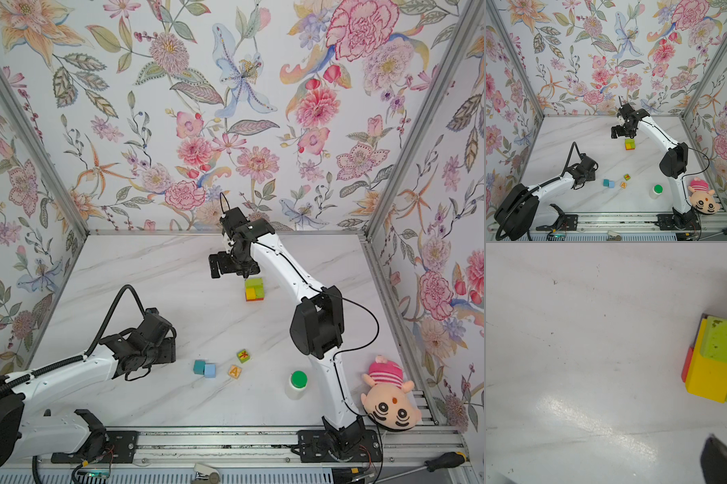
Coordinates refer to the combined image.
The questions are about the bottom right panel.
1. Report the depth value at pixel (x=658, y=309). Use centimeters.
22 cm.
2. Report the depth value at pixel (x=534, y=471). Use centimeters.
30 cm.
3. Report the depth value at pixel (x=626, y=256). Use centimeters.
21 cm.
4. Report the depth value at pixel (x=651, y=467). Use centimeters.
27 cm.
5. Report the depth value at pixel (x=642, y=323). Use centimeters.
23 cm.
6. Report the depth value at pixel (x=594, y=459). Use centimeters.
28 cm.
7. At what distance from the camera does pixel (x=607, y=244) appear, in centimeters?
21 cm.
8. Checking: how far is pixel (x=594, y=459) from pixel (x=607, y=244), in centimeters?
22 cm.
